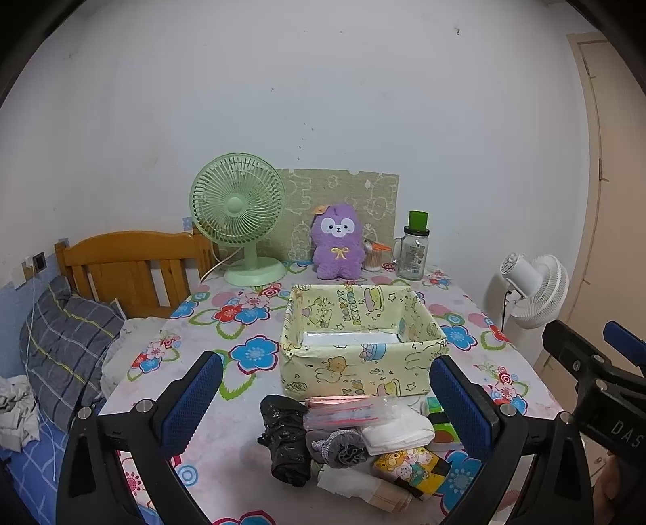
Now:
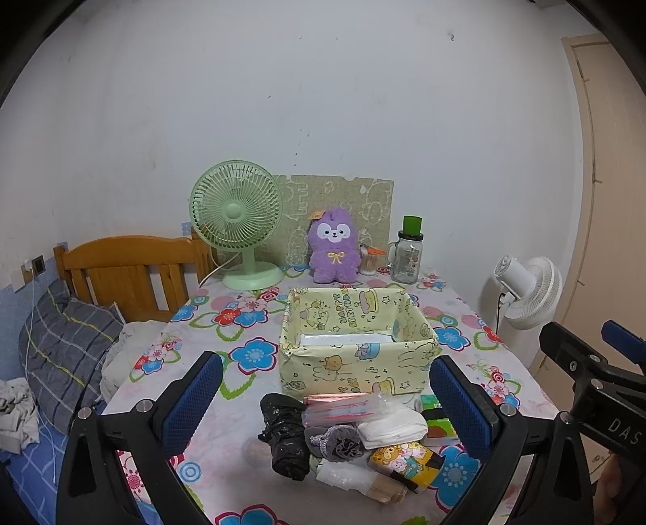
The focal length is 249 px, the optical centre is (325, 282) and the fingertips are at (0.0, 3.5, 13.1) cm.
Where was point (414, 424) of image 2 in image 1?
[420, 429]
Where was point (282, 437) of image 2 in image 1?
[282, 442]
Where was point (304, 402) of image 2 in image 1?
[306, 405]
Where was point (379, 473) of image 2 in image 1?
[383, 479]
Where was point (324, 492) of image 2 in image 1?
[325, 499]
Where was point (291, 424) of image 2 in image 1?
[292, 427]
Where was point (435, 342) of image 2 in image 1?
[444, 343]
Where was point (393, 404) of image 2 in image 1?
[399, 407]
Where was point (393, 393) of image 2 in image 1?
[398, 395]
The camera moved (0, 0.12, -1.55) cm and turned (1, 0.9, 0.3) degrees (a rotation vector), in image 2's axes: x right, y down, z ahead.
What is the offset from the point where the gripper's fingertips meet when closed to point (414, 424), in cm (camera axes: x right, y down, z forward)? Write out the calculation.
In image 1: (420, 429)
Lens distortion: too large to triangulate
Estimated depth ≈ 21.7 cm
Right of the camera ≈ 9.3 cm
Down from the camera ≈ 14.8 cm
From the fingertips = (right, down, depth) − fingertips = (9.3, 14.8, 21.7) − (0.0, 3.5, 13.1) = (9.3, 11.3, 8.6) cm
Is that point where the fingertips would close? no
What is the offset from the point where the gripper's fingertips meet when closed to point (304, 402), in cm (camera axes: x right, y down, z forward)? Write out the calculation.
In image 1: (306, 405)
Lens distortion: small
Corrected for the turn = (306, 405) rotated by (-1, -0.9, -0.3) degrees = (303, 411)
Parallax in y = 411 − 402 = 9 px, too small to triangulate
Estimated depth ≈ 28.4 cm
Right of the camera ≈ -2.6 cm
Down from the camera ≈ 15.0 cm
From the fingertips = (right, down, depth) − fingertips = (-2.6, 15.0, 28.4) − (0.0, 3.5, 13.1) = (-2.6, 11.5, 15.3) cm
Is that point where the fingertips would close? no
